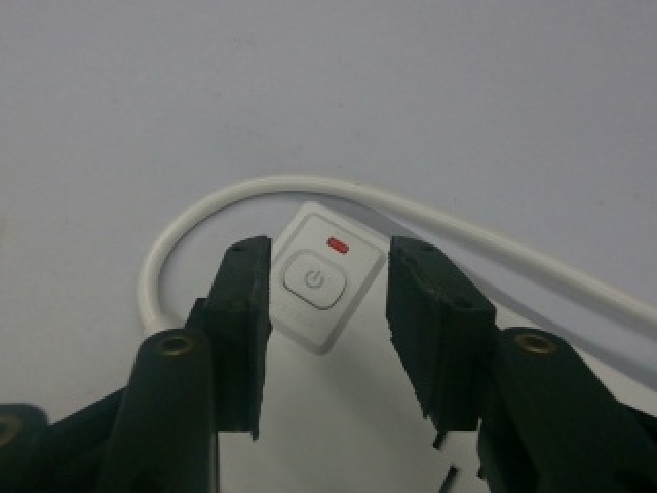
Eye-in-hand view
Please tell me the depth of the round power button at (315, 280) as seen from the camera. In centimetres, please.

~13.4 centimeters

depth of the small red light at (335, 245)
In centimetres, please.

~14.0 centimeters

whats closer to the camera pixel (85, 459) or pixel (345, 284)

pixel (85, 459)

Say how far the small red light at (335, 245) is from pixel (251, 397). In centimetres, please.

~7.3 centimeters

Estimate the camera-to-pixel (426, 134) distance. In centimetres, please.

~19.3 centimeters

